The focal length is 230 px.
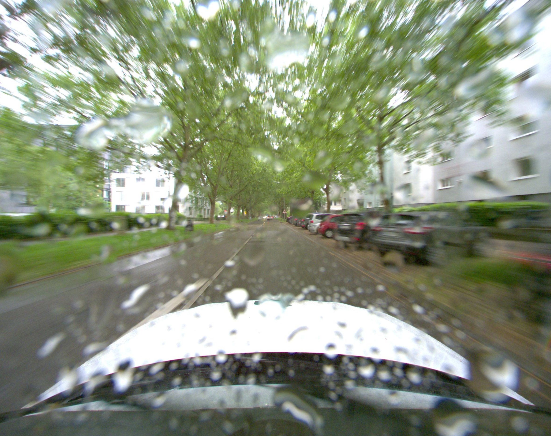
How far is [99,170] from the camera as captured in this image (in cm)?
2185

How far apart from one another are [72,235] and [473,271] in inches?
850

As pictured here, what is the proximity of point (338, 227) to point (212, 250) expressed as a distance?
5.92 metres

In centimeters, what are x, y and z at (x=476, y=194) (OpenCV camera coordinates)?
(1757, -207, 2039)

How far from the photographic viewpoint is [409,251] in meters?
6.53

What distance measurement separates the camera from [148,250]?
11151 mm

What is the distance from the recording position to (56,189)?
114 feet

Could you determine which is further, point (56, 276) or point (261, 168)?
point (261, 168)

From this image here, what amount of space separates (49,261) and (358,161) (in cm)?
2072

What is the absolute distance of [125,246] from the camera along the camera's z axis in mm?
10787

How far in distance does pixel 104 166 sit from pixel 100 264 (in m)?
15.9

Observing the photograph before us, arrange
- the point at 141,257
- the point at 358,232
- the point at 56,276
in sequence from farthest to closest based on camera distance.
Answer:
1. the point at 141,257
2. the point at 358,232
3. the point at 56,276

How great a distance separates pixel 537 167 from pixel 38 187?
1755 inches

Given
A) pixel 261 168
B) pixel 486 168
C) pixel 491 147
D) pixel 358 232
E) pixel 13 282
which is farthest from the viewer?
pixel 261 168

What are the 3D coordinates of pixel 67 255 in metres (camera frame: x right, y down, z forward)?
(-8.03, 1.43, 8.59)

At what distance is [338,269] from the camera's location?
6.54m

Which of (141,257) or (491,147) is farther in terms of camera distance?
(491,147)

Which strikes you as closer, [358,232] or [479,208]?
[358,232]

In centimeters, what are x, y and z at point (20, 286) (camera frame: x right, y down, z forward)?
(-632, 167, 550)

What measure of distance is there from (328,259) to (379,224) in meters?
2.02

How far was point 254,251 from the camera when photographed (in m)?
10.2

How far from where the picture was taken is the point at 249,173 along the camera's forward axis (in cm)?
3642

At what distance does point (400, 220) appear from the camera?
25.0ft
